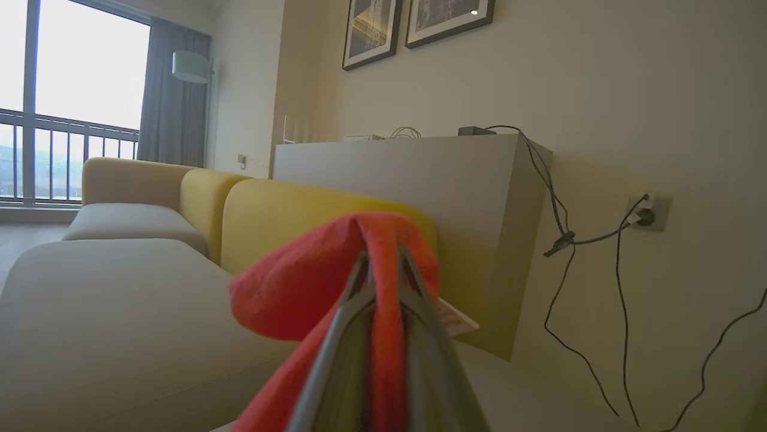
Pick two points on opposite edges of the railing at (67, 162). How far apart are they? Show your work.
Real size ≈ 67.9 cm
Endpoints: (66, 203), (69, 119)
Size in the image = √((69 - 66)² + (203 - 119)²) = 84 px
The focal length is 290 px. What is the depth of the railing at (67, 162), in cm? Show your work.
Depth = focal length × real size / size in the image = 290 × 67.9 / 84 = 234.4 cm
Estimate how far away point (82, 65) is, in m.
2.273
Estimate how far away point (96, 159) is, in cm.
180.9
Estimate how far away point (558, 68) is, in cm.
84.2
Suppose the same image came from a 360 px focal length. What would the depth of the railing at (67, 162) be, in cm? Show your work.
Depth = focal length × real size / size in the image = 360 × 67.9 / 84 = 291.0 cm
